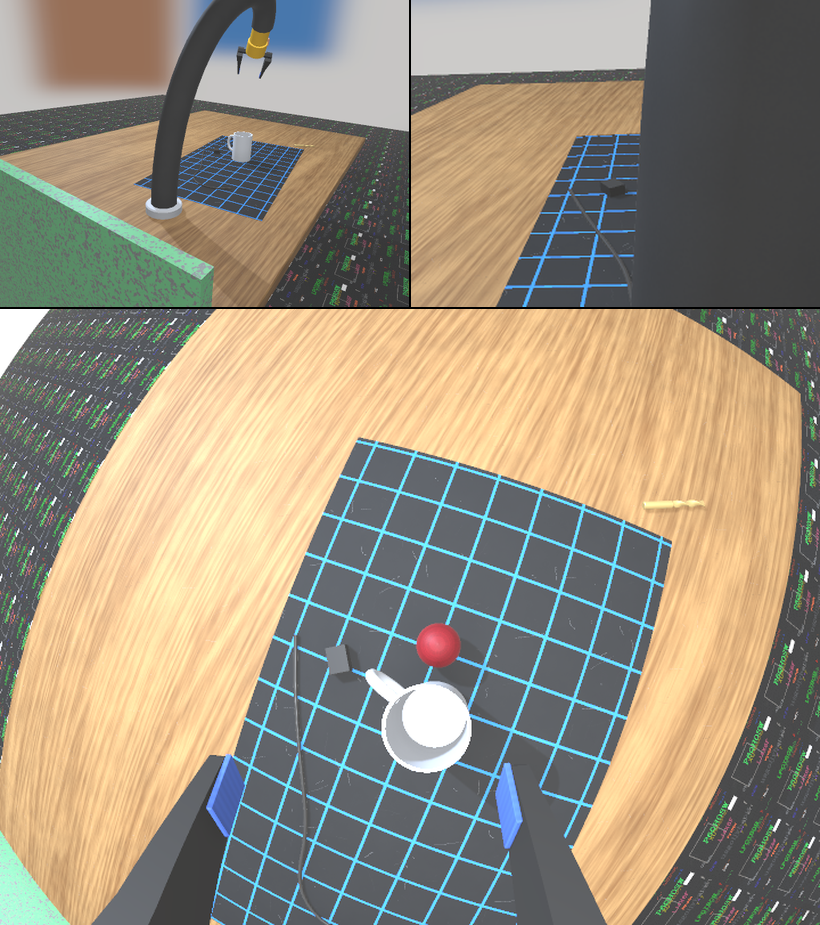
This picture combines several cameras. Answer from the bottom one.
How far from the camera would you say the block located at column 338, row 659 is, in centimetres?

40.7 centimetres.

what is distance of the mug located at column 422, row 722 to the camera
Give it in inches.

15.6 inches.

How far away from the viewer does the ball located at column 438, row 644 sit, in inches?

14.4 inches.

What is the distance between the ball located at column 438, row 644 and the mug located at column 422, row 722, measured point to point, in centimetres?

8.7 centimetres.

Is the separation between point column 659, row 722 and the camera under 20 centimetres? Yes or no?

No.

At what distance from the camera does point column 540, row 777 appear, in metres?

0.377 metres.

